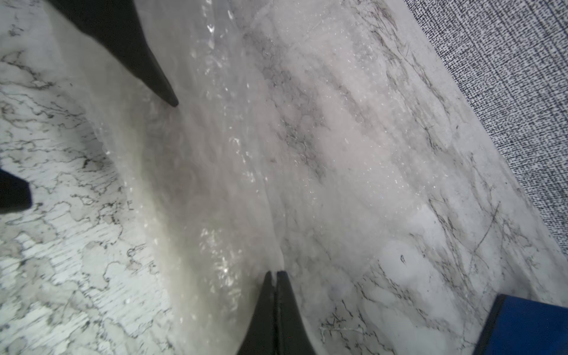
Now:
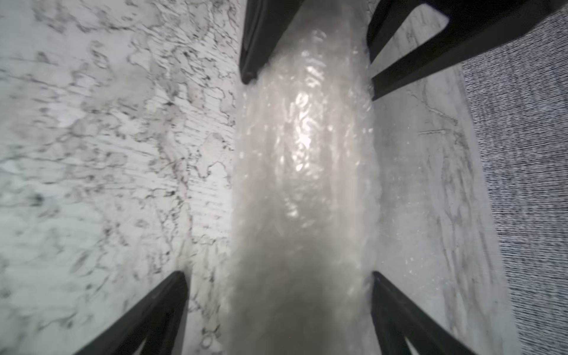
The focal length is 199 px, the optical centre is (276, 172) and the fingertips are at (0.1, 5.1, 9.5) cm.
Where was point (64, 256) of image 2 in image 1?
out of view
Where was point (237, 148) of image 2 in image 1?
[121, 236]
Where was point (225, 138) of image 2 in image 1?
[101, 239]
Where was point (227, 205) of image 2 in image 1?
[144, 286]
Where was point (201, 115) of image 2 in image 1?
[62, 242]
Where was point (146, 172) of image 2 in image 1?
[51, 331]
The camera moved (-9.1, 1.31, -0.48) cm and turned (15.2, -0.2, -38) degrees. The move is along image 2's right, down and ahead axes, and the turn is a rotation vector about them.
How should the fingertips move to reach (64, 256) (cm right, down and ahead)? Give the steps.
In image 1: out of view, so can't triangulate
Estimated depth ≈ 8.2 cm
Right of the camera ≈ -8.8 cm
Down from the camera ≈ 3.2 cm
Offset = (right, down, depth) - fingertips = (-8.8, 3.2, 8.2) - (0.1, 5.1, 9.5) = (-8.9, -1.9, -1.3) cm
Would closing now pinch that exact spot? no
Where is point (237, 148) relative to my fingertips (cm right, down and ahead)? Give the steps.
In image 1: (121, 236)
Lens distortion: small
Corrected for the turn = (121, 236) rotated by (-15.2, 0.2, 38) degrees = (91, 175)
Disparity in x = 91 - 237 = -146 px
Pixels from centre = 91 - 276 = -185 px
Depth = (focal length · move right - pixels from centre · move ahead) / disparity = (199 · (-9.1) - (-185) · (-0.48)) / (-146) = (-1810.9 - 88.8) / (-146) = -1899.7 / (-146) = 13.0 cm
Right of the camera = (x - centre x) · depth / focal length = (237 - 276) · 13.0 / 199 = -2.5 cm
Down from the camera = (y - centre y) · depth / focal length = (148 - 172) · 13.0 / 199 = -1.6 cm
Offset = (right, down, depth) - fingertips = (-2.5, -1.6, 13.0) - (0.1, 5.1, 9.5) = (-2.6, -6.7, 3.5) cm
Would closing now pinch that exact spot? no
